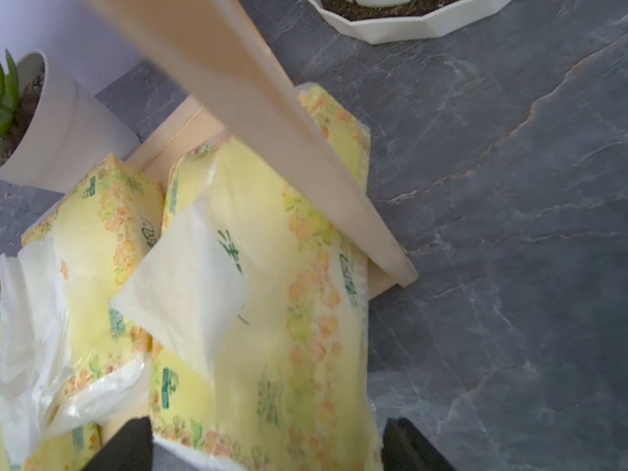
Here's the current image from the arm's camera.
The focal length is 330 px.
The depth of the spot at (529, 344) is 14 cm.
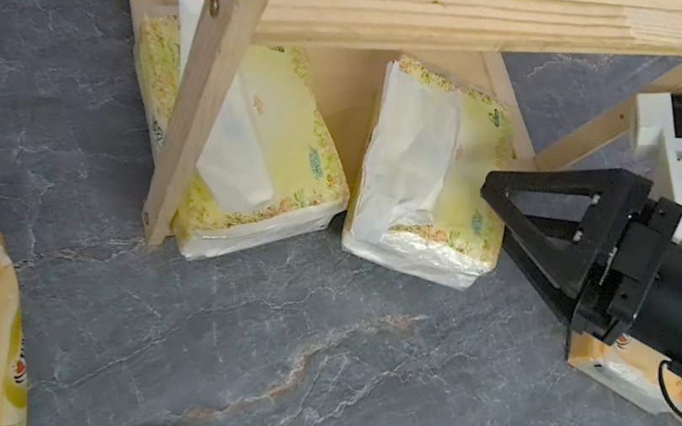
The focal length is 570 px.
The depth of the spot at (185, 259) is 36 cm.
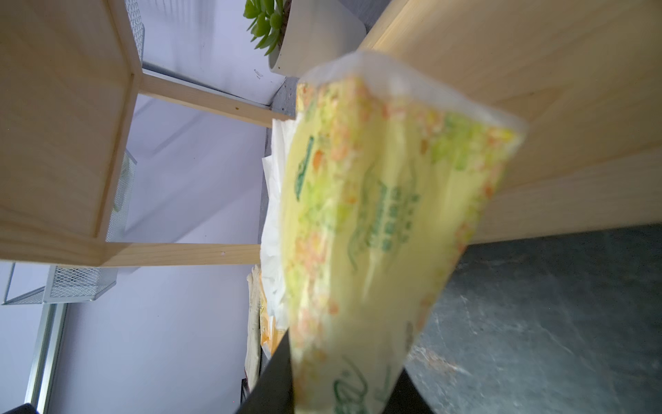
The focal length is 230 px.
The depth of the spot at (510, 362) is 11 cm.
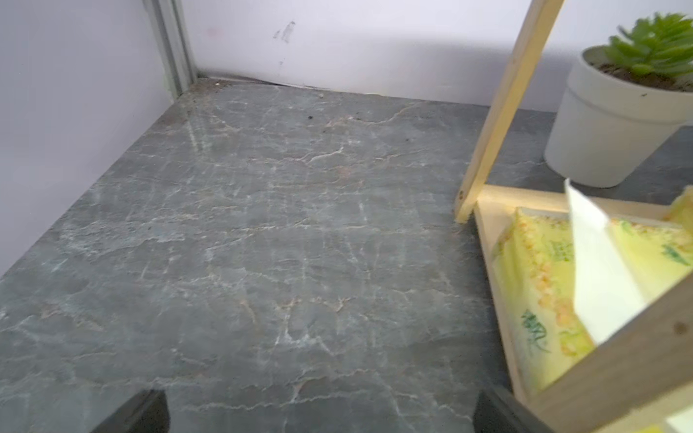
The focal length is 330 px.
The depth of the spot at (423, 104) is 42 cm.
